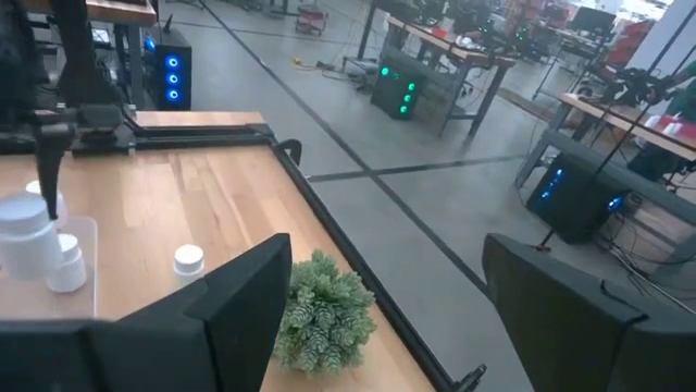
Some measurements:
Operator: At what distance from the camera does pixel [151, 103] appear in feet?
Robot: The camera is 8.8 feet from pixel [151, 103].
Operator: Compare pixel [425, 65] with pixel [324, 155]: which one is closer to the camera?
Robot: I'd say pixel [324, 155].
Operator: Which is closest to the camera between pixel [558, 207] and pixel [572, 21]?
Robot: Pixel [558, 207] is in front.
Operator: Quick one: depth of pixel [504, 150] in feet?
Robot: 12.6 feet, roughly.
Operator: Distance of pixel [455, 101] from the lens in feet?
Robot: Its depth is about 11.5 feet.
